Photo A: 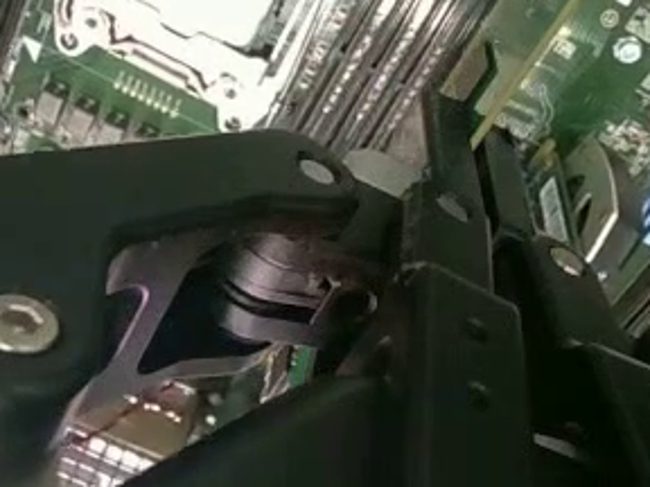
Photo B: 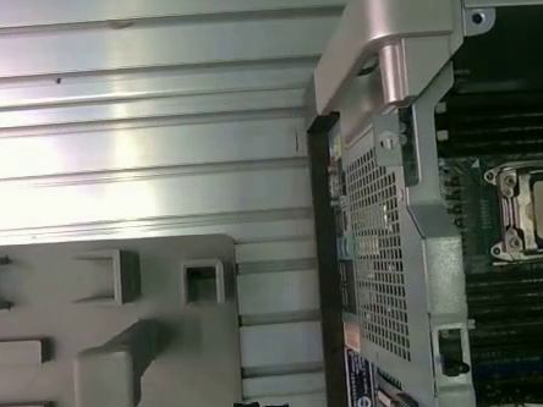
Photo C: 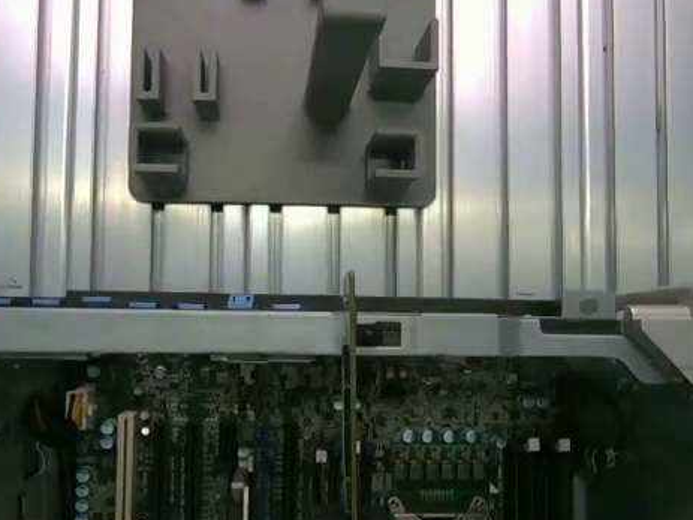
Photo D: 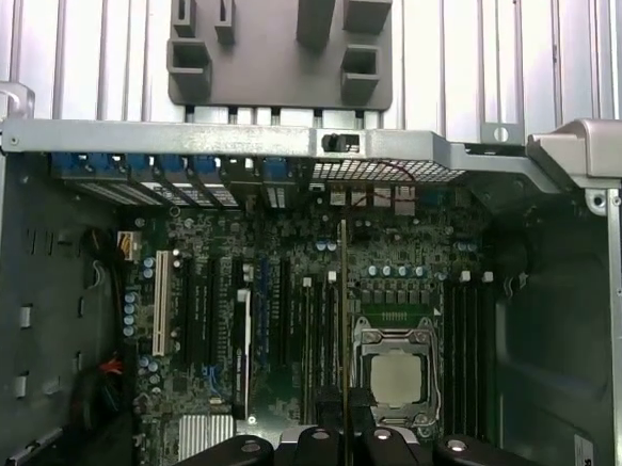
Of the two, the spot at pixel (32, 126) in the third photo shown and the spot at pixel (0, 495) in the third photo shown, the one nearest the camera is the spot at pixel (0, 495) in the third photo shown.
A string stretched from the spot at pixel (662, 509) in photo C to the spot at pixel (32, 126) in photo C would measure 0.441 m.
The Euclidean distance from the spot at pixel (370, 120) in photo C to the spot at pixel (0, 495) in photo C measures 0.315 m.
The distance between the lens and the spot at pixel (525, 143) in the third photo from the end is 0.381 m.
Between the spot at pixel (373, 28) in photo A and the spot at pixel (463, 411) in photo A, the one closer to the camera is the spot at pixel (463, 411) in photo A.
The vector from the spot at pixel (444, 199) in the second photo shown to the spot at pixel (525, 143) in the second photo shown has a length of 0.076 m.
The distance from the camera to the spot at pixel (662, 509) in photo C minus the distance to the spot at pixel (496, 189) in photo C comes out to -0.129 m.
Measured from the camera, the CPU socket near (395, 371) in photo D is 0.354 m away.
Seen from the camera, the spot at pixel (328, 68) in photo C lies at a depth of 0.338 m.
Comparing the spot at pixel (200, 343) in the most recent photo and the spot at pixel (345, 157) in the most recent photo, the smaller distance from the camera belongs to the spot at pixel (345, 157) in the most recent photo.
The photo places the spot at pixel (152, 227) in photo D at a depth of 0.364 m.
